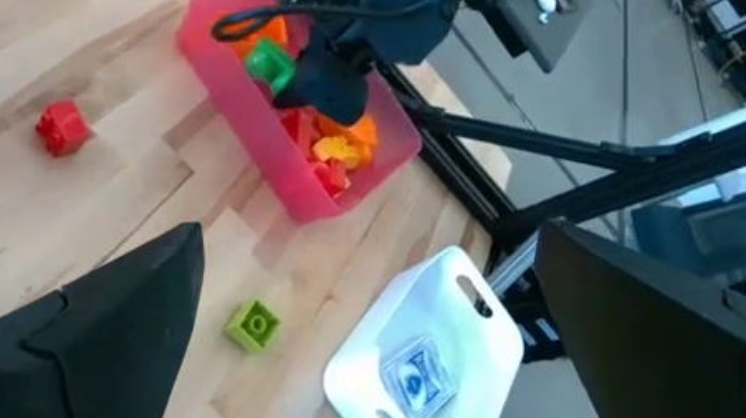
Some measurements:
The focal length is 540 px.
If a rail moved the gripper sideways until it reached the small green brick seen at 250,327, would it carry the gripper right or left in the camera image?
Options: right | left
left

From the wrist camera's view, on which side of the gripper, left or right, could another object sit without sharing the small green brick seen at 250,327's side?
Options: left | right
right

